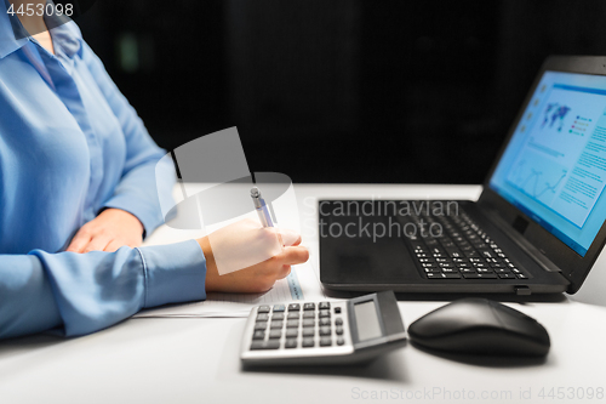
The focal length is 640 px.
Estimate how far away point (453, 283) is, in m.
0.594
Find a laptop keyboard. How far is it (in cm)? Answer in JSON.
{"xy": [461, 251], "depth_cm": 66.2}
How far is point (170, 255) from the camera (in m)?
0.583
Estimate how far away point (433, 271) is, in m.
0.616
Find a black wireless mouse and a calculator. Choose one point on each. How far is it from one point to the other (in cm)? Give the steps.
Black wireless mouse: pixel (480, 330), depth ~ 49.3 cm
Calculator: pixel (322, 331), depth ~ 50.3 cm
Difference in the image plane ~ 12.1 cm
Depth difference = 50.3 - 49.3 = 1.0 cm
Distance = sqrt(difference in the image plane**2 + depth difference**2) = sqrt(12.1**2 + 1.0**2) = 12.1 cm
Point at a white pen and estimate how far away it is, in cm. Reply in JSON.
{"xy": [263, 211], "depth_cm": 61.1}
